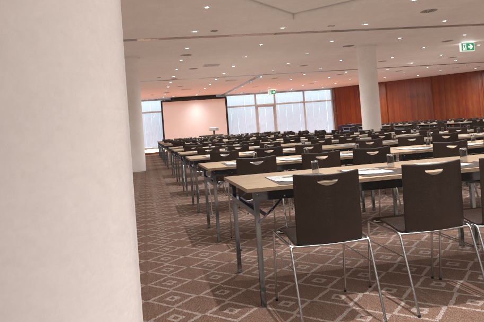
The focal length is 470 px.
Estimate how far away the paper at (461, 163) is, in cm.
386.5
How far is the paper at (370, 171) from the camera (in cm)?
376.7
